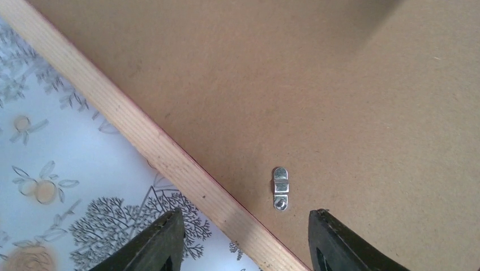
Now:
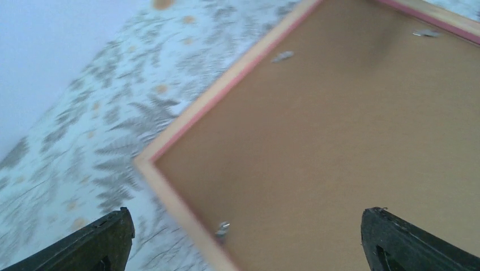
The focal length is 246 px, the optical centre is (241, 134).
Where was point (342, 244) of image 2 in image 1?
[298, 44]
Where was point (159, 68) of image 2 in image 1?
out of view
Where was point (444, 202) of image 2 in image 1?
[428, 20]
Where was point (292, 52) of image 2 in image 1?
out of view
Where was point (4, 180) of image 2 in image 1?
out of view
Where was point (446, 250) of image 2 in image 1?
on the gripper
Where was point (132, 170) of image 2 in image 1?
out of view
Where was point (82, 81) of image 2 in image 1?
out of view
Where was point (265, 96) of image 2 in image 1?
out of view
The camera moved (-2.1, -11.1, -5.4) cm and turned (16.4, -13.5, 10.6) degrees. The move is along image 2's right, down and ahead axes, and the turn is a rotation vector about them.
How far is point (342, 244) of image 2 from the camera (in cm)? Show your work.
Same point in image 1: (298, 44)
Lens distortion: small
Without the rotation = (298, 44) rotated by (-16.4, 13.5, -10.6) degrees = (346, 100)
Disparity in y = 100 - 244 = -144 px
Pixels from centre = 100 - 134 = -34 px
Depth = (focal length * move down - pixels from centre * move ahead) / disparity = (246 * (-11.1) - (-34) * (-5.4)) / (-144) = (-2730.6 - 183.6) / (-144) = -2914.2 / (-144) = 20.2 cm
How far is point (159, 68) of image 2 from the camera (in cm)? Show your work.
Same point in image 1: out of view, so can't triangulate
Depth ~ 32.8 cm
